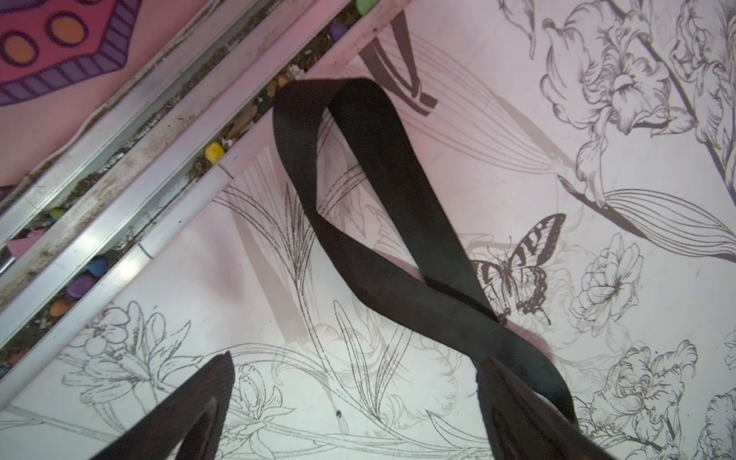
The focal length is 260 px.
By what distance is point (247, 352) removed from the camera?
0.396 ft

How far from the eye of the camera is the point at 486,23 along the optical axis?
12.4 centimetres

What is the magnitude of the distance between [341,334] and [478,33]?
15.3cm

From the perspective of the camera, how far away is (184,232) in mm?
107

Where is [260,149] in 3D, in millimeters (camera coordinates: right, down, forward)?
(-39, -30, 109)

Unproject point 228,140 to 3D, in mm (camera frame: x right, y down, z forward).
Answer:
(-60, -38, 124)

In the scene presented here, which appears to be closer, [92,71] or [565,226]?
[92,71]

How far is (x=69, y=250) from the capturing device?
0.114 m

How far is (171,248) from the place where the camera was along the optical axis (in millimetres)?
107

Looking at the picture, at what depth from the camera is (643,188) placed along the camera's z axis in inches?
6.41

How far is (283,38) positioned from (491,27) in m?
0.100

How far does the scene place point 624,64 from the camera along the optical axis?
0.146 m

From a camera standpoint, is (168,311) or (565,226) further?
(565,226)

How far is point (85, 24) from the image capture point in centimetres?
9.6

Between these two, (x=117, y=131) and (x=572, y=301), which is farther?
(x=572, y=301)

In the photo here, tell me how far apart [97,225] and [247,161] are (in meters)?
0.075

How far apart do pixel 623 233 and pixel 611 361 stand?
8.5cm
